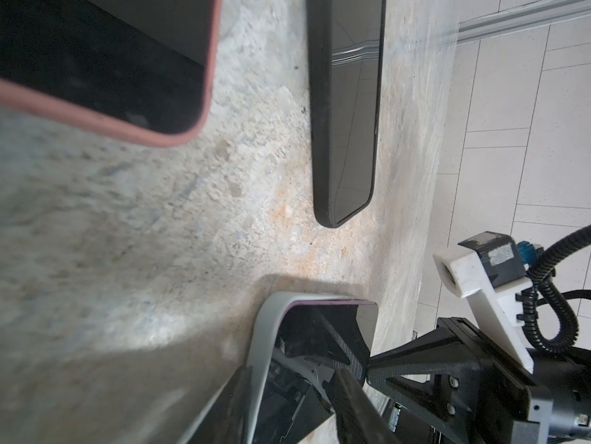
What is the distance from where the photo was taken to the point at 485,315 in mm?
182

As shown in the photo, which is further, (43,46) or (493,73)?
(493,73)

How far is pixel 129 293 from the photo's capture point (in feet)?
0.208

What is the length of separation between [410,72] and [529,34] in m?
0.552

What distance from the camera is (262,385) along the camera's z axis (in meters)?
0.096

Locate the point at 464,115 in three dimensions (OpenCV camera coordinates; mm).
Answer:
(426, -249, 643)

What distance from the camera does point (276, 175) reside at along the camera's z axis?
0.108 meters

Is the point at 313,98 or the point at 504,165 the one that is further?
the point at 504,165

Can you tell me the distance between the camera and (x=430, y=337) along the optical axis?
0.692 ft

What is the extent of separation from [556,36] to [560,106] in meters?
0.138

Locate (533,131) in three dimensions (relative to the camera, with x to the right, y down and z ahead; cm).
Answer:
(53.5, -18.8, 57.3)

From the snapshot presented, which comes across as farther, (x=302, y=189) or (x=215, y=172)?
(x=302, y=189)

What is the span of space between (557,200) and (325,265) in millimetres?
679

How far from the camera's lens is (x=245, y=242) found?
0.097m

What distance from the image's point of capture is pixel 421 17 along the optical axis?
0.288 meters

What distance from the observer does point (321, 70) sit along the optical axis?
0.116 m

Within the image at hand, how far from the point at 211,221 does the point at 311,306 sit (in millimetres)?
69

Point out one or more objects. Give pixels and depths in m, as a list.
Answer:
- pale grey phone case (265, 330): 0.102 m
- black case (348, 107): 0.135 m
- dull pink case (86, 69): 0.046 m
